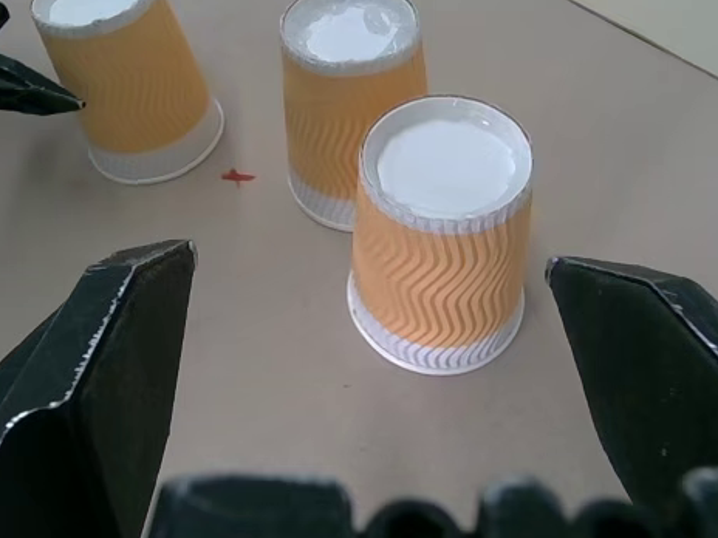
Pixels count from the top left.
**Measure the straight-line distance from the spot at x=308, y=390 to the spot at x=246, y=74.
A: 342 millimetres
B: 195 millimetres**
B

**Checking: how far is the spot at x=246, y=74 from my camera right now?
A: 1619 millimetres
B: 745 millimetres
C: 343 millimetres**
C

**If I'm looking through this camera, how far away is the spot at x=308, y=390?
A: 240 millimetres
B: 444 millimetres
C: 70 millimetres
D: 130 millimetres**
A

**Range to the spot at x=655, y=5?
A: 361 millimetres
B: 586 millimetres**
A

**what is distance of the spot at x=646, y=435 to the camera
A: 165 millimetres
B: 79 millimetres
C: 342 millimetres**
B

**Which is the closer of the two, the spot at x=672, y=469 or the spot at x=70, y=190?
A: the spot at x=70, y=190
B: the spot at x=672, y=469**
B

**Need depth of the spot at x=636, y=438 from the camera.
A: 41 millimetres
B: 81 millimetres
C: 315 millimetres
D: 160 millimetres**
B

